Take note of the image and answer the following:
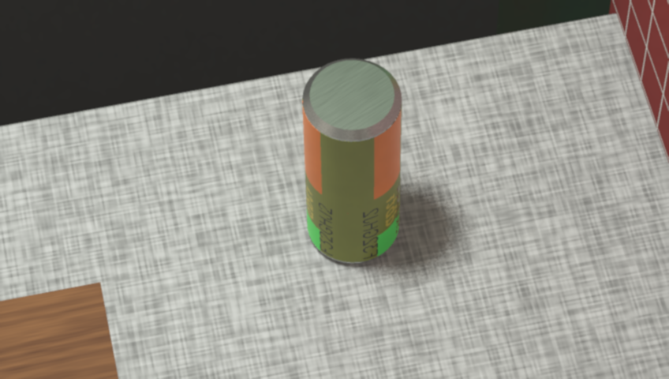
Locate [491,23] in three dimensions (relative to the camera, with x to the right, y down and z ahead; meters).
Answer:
(0.128, -0.136, 1.970)

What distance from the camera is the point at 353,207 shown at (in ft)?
4.332

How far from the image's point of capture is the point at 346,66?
1286 mm

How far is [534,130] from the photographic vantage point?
1.423 m

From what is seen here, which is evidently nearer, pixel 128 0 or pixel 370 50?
pixel 128 0

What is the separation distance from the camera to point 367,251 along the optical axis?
1362 millimetres

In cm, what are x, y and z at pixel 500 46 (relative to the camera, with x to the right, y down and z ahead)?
(10.1, -8.7, 145.7)

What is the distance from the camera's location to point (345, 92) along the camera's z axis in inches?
50.25

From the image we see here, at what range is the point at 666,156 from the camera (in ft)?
4.634

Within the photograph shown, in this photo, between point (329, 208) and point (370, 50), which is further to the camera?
point (370, 50)

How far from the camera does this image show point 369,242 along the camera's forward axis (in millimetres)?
1355

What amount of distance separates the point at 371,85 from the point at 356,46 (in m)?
0.680

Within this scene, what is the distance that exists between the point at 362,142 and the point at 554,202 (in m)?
0.174

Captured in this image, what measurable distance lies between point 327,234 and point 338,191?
51 mm

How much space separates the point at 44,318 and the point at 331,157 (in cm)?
20.0

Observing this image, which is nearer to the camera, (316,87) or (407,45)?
(316,87)

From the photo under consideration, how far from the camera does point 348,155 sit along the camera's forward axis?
1.277 meters
